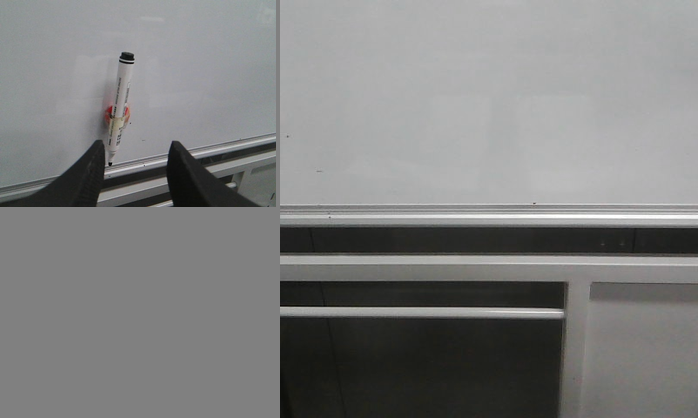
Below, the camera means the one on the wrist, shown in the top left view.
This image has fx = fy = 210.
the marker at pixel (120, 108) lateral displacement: left: 0.017 meters
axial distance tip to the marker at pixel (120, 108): 0.109 meters
